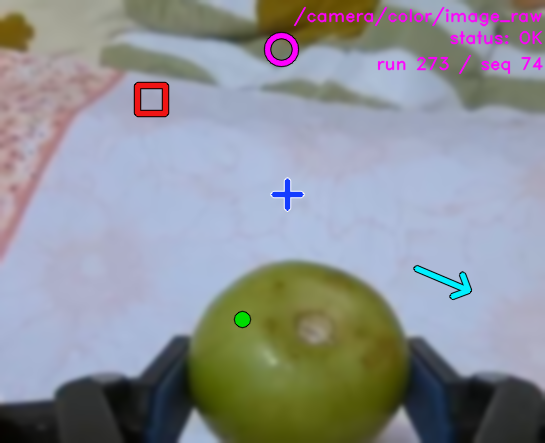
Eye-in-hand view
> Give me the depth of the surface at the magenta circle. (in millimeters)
642 mm.
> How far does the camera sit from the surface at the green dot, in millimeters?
117 mm.
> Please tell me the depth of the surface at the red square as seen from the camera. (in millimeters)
342 mm.
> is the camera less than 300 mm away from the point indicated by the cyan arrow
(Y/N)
Y.
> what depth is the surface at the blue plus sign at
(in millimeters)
282 mm.
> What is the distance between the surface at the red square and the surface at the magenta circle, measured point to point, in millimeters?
331 mm.
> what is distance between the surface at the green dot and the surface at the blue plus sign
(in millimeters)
168 mm.
